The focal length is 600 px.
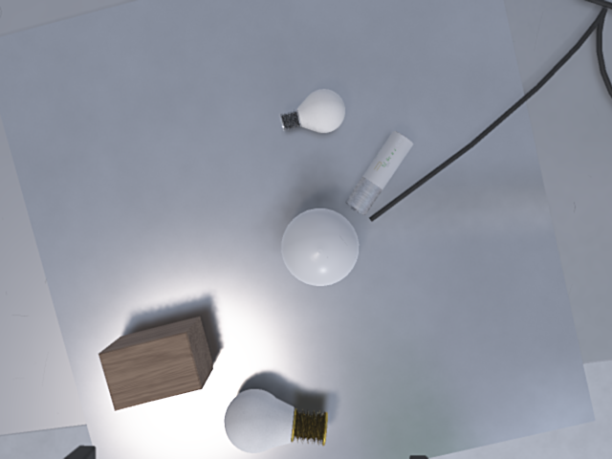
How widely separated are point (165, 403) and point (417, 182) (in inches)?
10.44

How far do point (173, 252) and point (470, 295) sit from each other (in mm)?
235

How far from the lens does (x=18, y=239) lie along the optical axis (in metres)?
0.474

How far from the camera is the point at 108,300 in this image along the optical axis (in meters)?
0.476

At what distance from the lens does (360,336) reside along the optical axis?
1.557 feet

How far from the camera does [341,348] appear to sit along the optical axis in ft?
1.560

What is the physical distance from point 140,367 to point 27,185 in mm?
172

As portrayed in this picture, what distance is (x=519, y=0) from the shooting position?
17.88 inches

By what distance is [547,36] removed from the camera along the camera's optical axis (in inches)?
17.95

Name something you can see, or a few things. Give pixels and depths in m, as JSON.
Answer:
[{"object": "bulb", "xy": [269, 423], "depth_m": 0.438}, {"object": "battery", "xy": [379, 172], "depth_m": 0.447}, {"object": "ball", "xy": [319, 247], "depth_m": 0.413}, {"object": "block", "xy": [157, 363], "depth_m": 0.426}]

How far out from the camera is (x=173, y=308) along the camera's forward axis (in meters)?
0.475

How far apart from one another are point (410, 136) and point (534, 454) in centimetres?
123.0

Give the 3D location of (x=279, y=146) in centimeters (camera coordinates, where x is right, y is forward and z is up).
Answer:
(-2.0, 46.4, 6.4)

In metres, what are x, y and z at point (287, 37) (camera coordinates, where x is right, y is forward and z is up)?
(-0.014, 0.458, 0.146)

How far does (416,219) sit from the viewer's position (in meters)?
0.467
